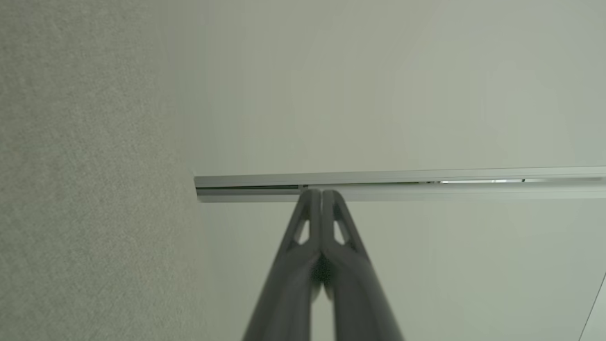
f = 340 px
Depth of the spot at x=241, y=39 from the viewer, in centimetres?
Approx. 63.0 centimetres.
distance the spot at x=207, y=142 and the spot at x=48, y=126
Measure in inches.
Approx. 20.4 inches.
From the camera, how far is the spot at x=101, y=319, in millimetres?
Approx. 233 millimetres.
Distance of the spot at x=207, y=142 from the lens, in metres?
Approx. 0.716 metres.
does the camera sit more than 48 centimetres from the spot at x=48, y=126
No.
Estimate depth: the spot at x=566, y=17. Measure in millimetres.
Approx. 575 millimetres.
